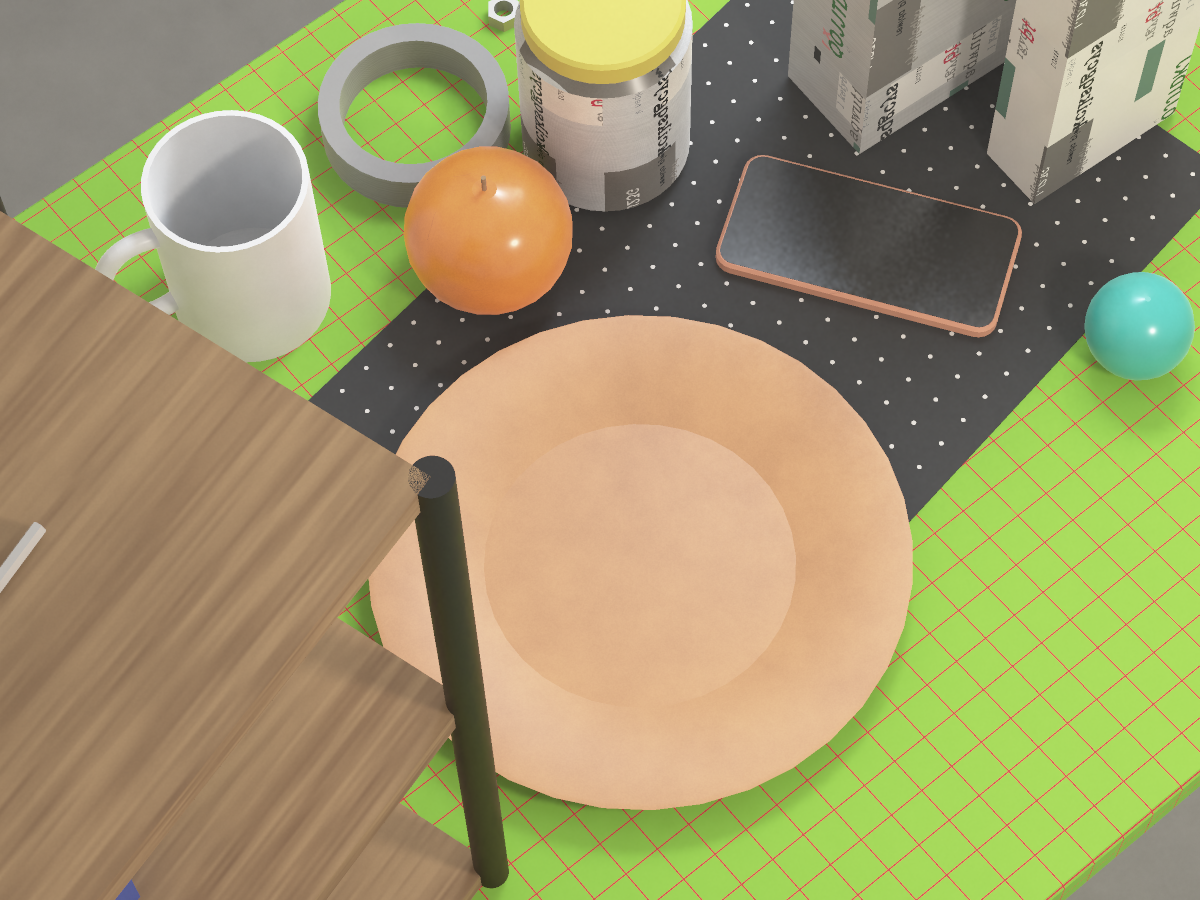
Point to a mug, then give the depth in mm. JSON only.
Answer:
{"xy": [232, 204], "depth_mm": 1418}

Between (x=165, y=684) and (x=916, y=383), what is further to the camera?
(x=916, y=383)

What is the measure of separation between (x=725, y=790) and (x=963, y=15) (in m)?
0.411

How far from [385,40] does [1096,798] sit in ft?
1.744

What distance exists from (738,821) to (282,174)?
1.265 ft

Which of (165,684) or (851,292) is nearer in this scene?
(165,684)

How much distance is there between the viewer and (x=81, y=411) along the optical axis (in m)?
0.943

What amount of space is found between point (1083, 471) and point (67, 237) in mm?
525

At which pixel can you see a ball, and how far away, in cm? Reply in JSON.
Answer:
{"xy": [1139, 326], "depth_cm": 135.3}

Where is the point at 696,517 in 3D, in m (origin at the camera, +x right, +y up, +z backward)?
(0.046, -0.032, -1.360)

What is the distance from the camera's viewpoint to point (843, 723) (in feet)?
4.258

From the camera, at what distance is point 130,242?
133.4cm

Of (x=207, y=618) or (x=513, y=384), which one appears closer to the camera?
(x=207, y=618)

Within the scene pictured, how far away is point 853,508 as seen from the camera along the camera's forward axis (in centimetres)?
135.2

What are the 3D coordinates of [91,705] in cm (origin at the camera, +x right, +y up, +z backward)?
(-16.1, -8.1, -89.5)

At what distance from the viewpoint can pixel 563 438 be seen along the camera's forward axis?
1380mm

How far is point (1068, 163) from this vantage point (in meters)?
1.428

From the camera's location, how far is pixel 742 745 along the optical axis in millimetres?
1297

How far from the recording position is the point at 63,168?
2.321 meters
